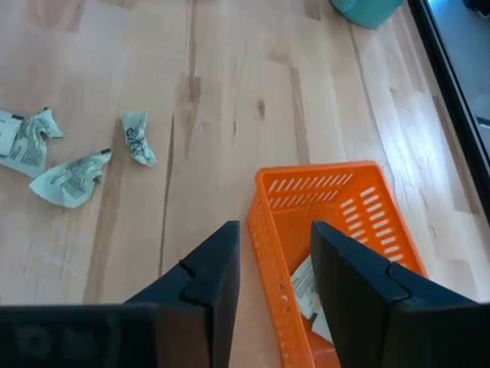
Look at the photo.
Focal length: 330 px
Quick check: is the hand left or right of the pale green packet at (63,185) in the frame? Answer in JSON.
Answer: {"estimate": "right"}
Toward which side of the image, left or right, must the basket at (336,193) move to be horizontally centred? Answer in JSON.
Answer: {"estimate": "left"}
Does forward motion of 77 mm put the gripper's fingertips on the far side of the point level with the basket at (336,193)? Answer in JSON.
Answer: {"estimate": false}
